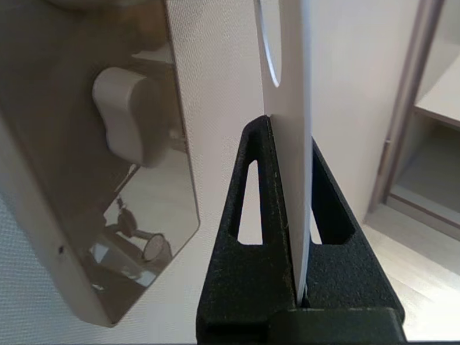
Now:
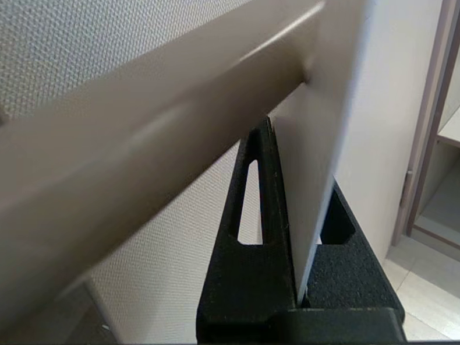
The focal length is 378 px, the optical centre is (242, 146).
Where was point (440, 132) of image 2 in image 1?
[418, 104]
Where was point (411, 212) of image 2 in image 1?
[388, 180]
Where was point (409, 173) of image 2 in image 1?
[387, 142]
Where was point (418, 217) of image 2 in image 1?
[394, 185]
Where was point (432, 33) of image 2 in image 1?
[414, 8]
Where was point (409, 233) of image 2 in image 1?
[385, 201]
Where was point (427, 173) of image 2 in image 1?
[404, 144]
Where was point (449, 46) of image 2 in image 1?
[428, 22]
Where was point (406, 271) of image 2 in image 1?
[381, 235]
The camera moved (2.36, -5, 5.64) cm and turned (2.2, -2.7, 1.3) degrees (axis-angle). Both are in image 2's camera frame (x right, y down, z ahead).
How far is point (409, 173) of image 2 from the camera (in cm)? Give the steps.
In image 1: (387, 142)
Lens distortion: small
Without the rotation = (387, 142) rotated by (-2.2, 2.7, -1.3) degrees = (408, 153)
Parallax in y = 153 - 173 = -20 px
Pixels from centre = 153 - 146 = 7 px
Depth = (focal length * move down - pixels from centre * move ahead) / parallax = (378 * (-5) - 7 * 5.64) / (-20) = (-1890 - 39.48) / (-20) = -1929.48 / (-20) = 96.5 cm
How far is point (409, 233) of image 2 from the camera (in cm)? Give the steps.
In image 1: (385, 201)
Lens distortion: small
Without the rotation = (385, 201) rotated by (-2.2, 2.7, -1.3) degrees = (408, 214)
Parallax in y = 214 - 233 = -19 px
Pixels from centre = 214 - 146 = 68 px
Depth = (focal length * move down - pixels from centre * move ahead) / parallax = (378 * (-5) - 68 * 5.64) / (-19) = (-1890 - 383.52) / (-19) = -2273.52 / (-19) = 119.7 cm
